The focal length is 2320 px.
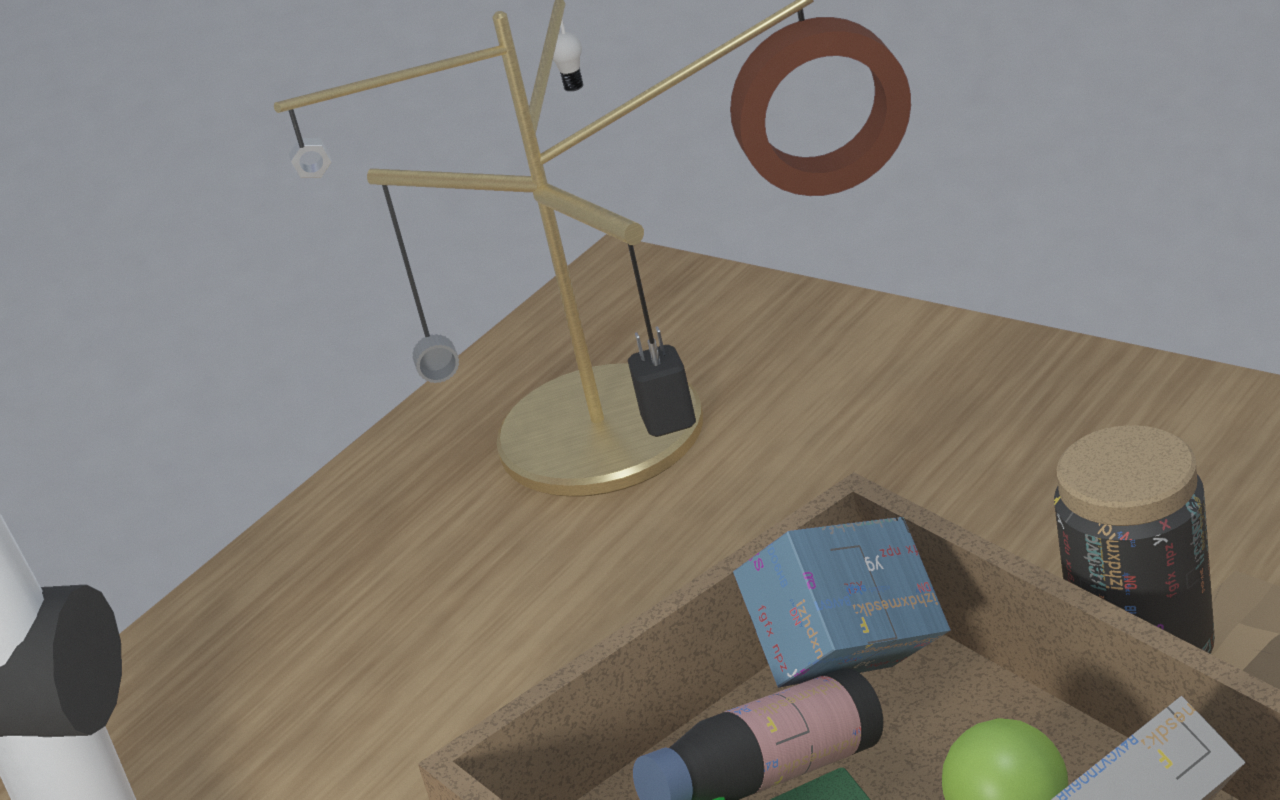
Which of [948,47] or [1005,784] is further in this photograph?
[948,47]

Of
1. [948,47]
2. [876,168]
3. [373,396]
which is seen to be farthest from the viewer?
[948,47]

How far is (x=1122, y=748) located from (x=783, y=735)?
17.0 centimetres

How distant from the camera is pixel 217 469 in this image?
269.1 centimetres

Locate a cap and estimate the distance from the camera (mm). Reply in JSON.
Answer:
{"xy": [435, 358], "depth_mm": 1516}

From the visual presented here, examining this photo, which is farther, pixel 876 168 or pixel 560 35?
pixel 560 35

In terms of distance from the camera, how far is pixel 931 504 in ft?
4.510

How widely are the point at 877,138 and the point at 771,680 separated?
351 millimetres

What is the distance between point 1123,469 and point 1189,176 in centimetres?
173.9

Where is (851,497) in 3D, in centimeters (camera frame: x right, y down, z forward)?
(11.6, 5.3, 127.3)

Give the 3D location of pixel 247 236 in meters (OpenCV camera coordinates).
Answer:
(-0.535, -0.223, 3.168)

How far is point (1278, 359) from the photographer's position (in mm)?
2471

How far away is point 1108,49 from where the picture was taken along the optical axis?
10.306 feet

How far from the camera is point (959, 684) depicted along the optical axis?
1234 mm

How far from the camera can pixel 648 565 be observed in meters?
1.378

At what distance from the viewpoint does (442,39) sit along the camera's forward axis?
3597mm

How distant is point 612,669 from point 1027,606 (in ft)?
0.707

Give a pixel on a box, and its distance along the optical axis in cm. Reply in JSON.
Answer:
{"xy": [840, 599], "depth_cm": 115.3}

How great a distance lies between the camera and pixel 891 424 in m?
1.451
